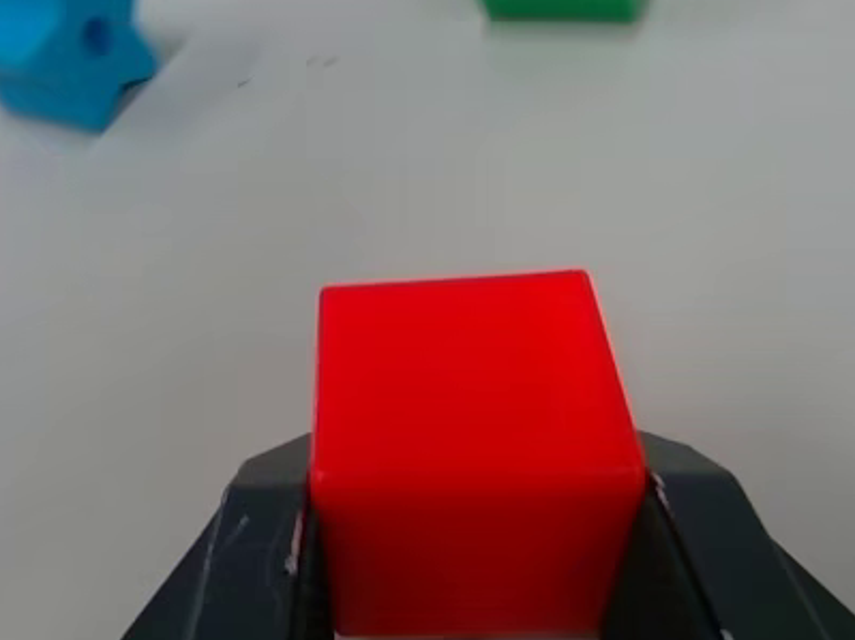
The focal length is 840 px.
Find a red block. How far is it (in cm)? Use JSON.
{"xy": [476, 482], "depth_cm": 7.3}
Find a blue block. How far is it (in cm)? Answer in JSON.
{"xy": [43, 13], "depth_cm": 15.9}
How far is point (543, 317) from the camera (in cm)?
8.6
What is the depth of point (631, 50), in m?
0.160
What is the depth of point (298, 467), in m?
0.078
